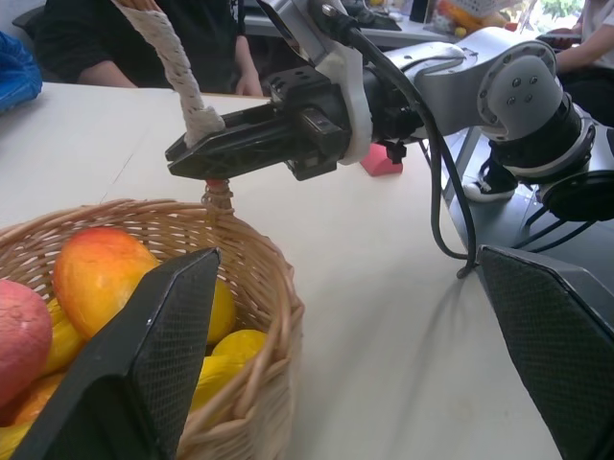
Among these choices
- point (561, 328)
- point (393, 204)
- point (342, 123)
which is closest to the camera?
point (561, 328)

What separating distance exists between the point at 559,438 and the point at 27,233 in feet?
0.879

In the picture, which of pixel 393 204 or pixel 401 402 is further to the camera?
pixel 393 204

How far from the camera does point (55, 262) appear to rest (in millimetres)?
237

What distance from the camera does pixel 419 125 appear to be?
238 mm

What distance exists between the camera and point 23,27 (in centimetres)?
81.5

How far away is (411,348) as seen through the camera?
0.303 metres

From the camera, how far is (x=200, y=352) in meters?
0.084

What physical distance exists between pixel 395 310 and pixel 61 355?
24.8 centimetres

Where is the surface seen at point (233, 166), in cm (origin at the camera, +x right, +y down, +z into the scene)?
(-4.0, -3.6, 21.0)

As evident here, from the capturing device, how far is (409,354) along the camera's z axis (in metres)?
0.298

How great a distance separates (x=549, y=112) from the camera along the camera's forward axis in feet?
0.841

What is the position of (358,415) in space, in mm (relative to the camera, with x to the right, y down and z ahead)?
(35, 126, 257)

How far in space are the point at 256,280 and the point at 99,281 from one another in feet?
0.313

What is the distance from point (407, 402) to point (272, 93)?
22.7 centimetres

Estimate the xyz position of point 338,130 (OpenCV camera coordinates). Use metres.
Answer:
(0.016, -0.051, 0.191)

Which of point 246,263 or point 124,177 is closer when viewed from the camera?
point 246,263

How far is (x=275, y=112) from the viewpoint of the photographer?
213 mm

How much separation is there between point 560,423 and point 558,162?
267 millimetres

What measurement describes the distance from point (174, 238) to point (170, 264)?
0.646 ft

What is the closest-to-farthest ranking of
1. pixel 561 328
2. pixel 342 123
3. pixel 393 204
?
pixel 561 328 → pixel 342 123 → pixel 393 204

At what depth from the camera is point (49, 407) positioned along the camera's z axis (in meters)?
0.052
